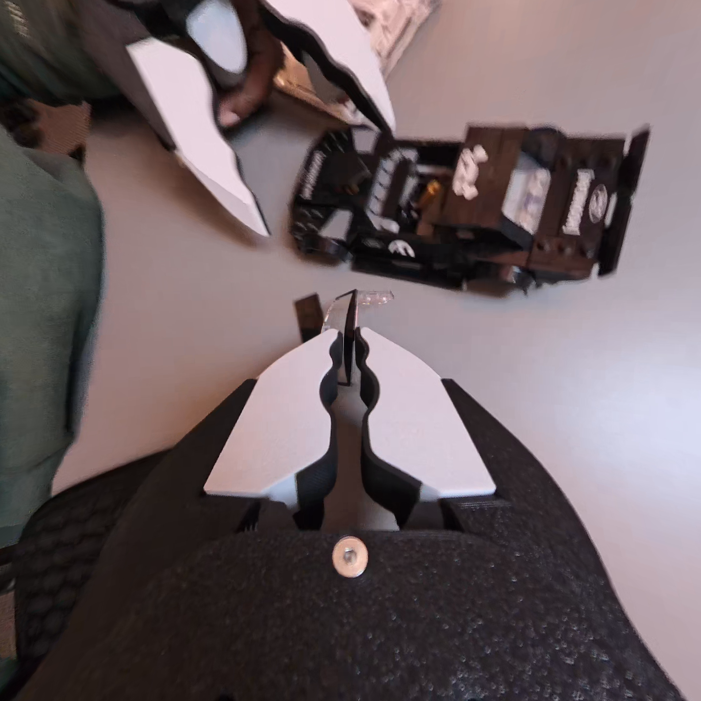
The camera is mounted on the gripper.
Measured in 3D, the distance from the point at (x=109, y=339) to the car at (x=474, y=212) is 0.274 metres.
As far as I can tell, the car at (x=474, y=212) is 0.126 metres from the camera.
Relative to the camera, the point at (x=512, y=59) sits at a depth of 0.173 metres.
